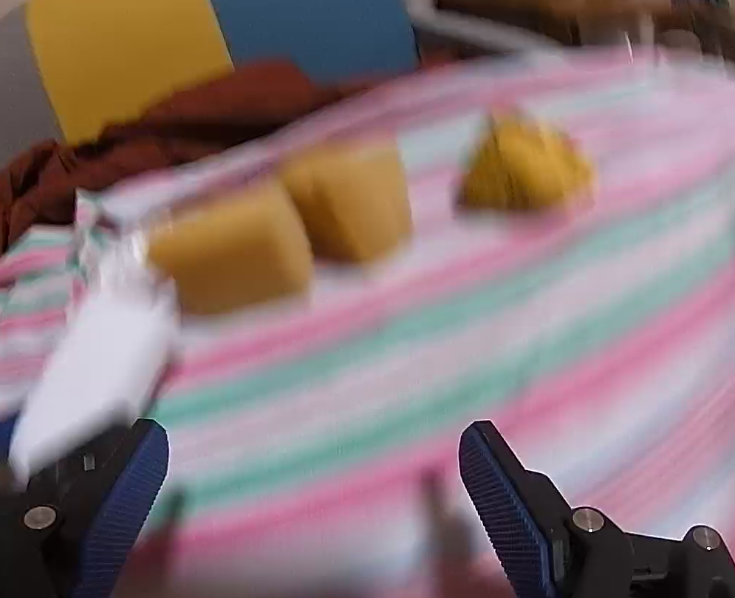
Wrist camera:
What's the distance to the spot at pixel 572,369 from the camera position, in inches? Number only.
6.6
Say whether the spot at pixel 368,205 is located less than 4 in from the camera that shot this.
No
Please give distance of the spot at pixel 368,205 from the spot at pixel 393,469. In inches, please. Number only.
4.9
the spot at pixel 383,358 vs the spot at pixel 485,224, which is further away
spot at pixel 485,224
Find the depth of the spot at pixel 682,435. In inches, please. Number only.
5.2
